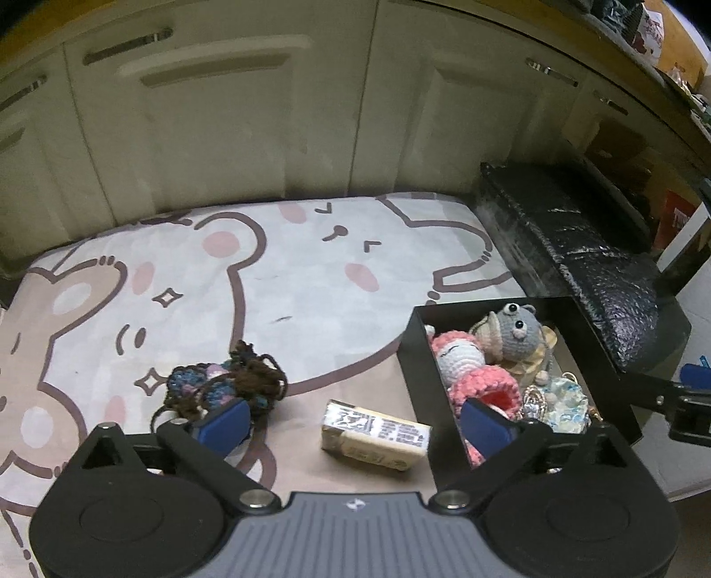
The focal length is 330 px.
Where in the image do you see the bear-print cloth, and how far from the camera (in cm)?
[267,276], 35.0 cm

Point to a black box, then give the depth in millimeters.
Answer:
(418, 356), 269 millimeters

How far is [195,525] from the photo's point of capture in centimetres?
4.7

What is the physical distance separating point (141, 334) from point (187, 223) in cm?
16.8

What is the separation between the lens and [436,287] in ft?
1.254

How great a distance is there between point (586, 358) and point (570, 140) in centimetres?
38.3

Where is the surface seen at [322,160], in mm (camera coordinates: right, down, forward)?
(-57, -209, 400)

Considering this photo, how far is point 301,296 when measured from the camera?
1.121ft

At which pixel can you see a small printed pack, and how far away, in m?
[376,434], 0.212 m

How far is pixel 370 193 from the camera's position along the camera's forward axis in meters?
0.470

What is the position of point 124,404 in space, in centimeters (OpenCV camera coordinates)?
(-22.5, 8.1, 23.9)

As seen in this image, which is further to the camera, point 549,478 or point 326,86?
point 326,86

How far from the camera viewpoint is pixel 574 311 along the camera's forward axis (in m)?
0.334

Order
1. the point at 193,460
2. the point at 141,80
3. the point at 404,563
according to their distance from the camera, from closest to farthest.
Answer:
the point at 404,563 → the point at 193,460 → the point at 141,80

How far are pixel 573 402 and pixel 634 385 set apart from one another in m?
0.094

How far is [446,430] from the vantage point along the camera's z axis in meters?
0.224

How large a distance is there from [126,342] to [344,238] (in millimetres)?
282

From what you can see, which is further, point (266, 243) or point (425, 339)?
point (266, 243)

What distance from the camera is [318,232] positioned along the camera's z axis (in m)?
0.403

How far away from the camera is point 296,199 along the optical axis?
0.441 m
